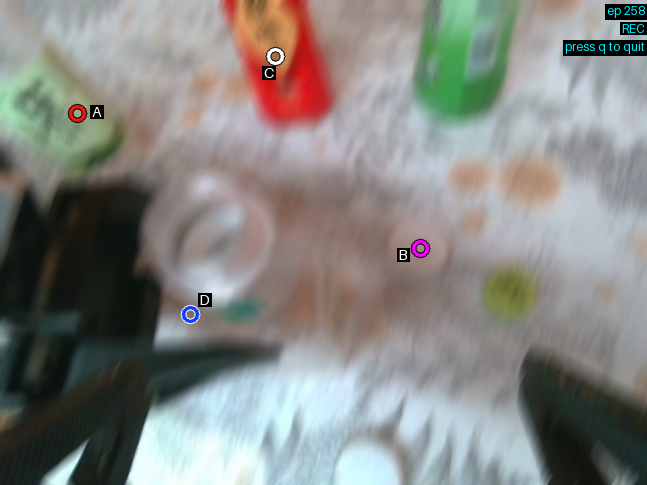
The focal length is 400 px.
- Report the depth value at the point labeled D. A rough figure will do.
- That's 28 centimetres.
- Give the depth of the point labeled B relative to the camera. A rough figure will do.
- I'd estimate 26 centimetres.
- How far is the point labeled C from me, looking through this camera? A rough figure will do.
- 26 centimetres or so.
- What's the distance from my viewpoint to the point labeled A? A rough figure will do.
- Depth: 27 centimetres.
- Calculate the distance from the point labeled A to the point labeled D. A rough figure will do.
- Around 16 centimetres, point to point.
